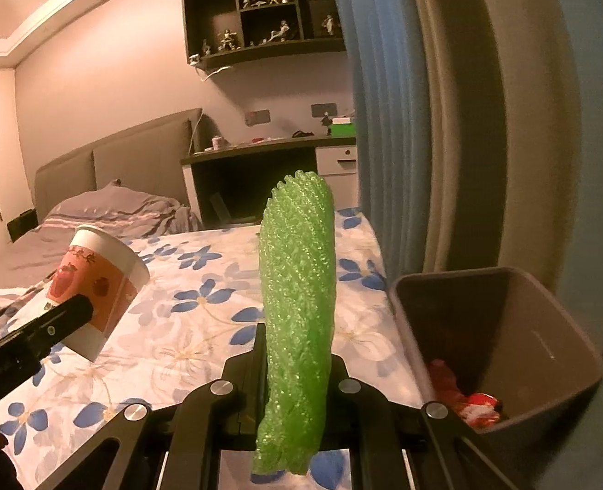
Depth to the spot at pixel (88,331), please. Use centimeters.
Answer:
I'd say 13.9 centimeters.
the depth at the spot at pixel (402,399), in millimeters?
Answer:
Maybe 224 millimeters.
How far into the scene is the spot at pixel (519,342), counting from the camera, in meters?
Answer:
Close to 0.312 meters.
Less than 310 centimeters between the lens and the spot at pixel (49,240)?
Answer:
yes
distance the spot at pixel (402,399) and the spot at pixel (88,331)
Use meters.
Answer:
About 0.263 meters apart.
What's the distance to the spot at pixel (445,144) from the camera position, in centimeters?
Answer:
Roughly 38.6 centimeters from the viewpoint.
